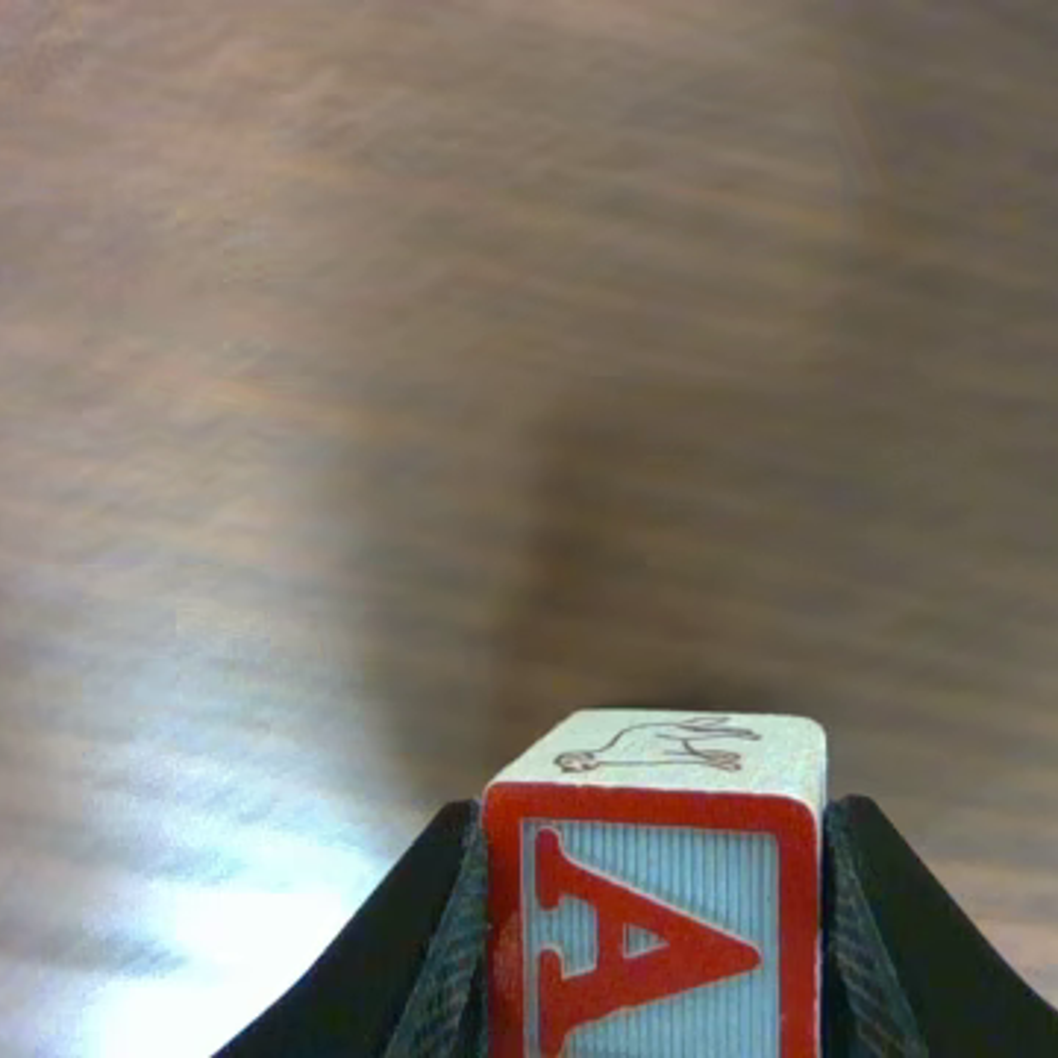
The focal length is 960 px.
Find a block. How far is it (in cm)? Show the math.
Location: (656, 809)
Edge pixels: (492, 884), (818, 884)
Apparent size = 818 − 492 = 326 px
Real size ≈ 2.7 cm
Distance from the camera = focal length × real size ÷ apparent size = 960 × 2.7 ÷ 326 = 8.0 cm
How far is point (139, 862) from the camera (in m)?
0.11
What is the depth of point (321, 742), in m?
0.11
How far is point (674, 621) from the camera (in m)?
0.11
